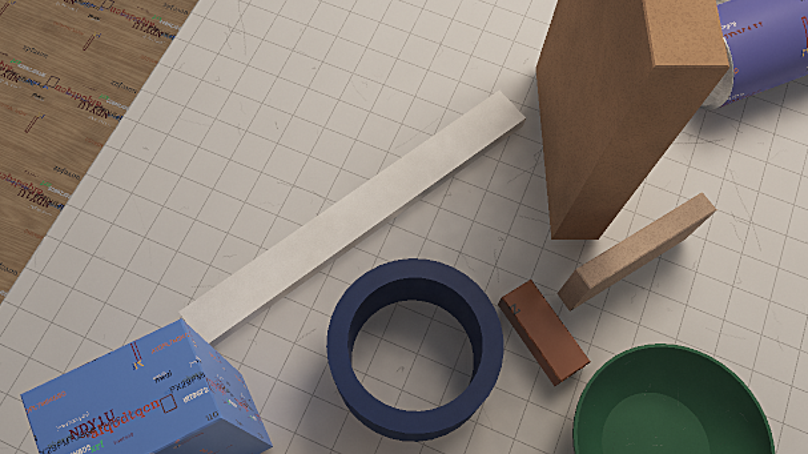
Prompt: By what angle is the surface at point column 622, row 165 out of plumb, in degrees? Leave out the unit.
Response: 0

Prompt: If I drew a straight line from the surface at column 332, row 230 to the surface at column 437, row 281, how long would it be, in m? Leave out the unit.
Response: 0.087

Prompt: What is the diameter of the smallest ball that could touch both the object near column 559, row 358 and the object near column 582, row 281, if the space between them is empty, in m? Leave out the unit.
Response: 0.014

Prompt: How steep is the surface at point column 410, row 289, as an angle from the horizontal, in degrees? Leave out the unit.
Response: 90

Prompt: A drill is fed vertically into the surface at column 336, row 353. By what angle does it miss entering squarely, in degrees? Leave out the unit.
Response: 0

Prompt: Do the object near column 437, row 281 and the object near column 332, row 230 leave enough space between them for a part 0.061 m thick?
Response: No

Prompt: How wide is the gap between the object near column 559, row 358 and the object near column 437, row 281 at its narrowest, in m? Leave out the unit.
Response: 0.015

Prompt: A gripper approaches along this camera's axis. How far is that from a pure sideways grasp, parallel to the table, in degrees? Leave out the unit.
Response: 68

